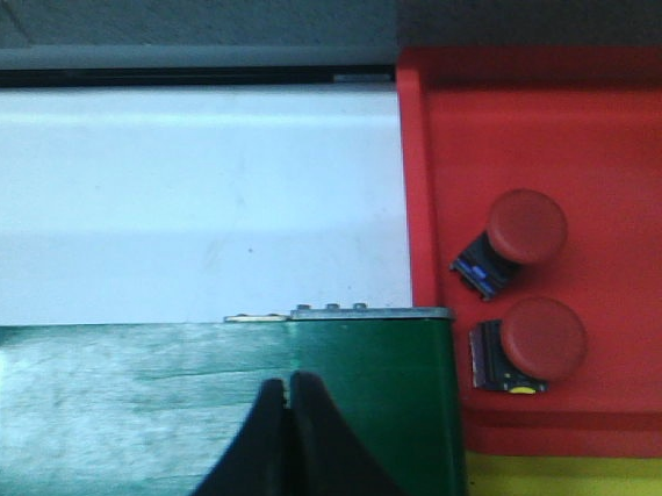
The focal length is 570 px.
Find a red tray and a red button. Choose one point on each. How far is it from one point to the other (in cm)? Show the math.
Red tray: at (562, 122), depth: about 37.2 cm
Red button: at (544, 337), depth: about 26.0 cm
Offset across the image: about 13.9 cm
Depth offset = 37.2 - 26.0 = 11.2 cm
Straight-line distance = sqrt(offset across the image^2 + depth offset^2) = sqrt(13.9^2 + 11.2^2) = 17.9 cm
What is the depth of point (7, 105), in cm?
39.4
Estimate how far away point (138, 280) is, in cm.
35.7
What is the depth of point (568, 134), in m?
0.369
